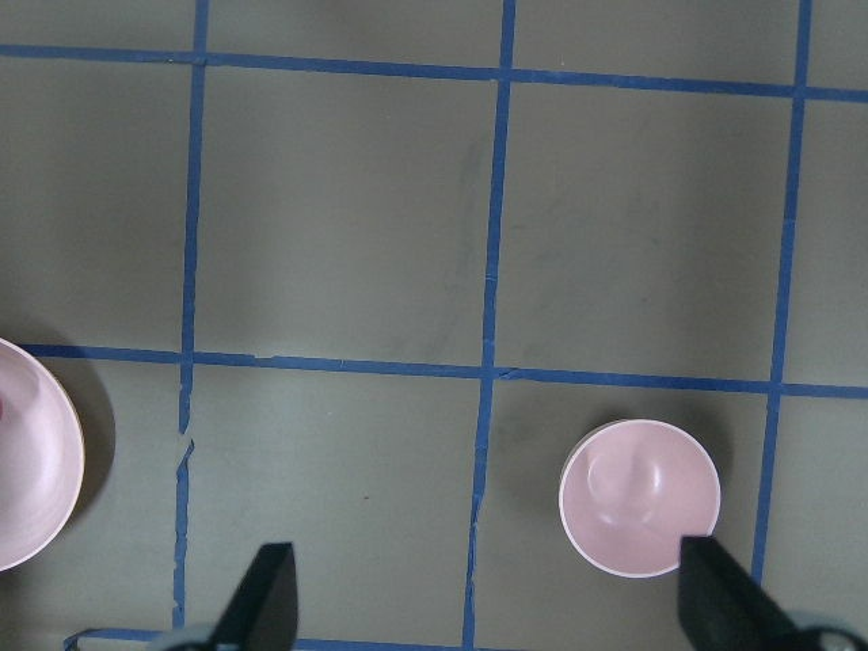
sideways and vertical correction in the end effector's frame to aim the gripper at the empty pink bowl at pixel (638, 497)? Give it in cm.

15.0 cm to the right; 11.8 cm down

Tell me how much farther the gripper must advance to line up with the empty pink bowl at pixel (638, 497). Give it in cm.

34.8 cm

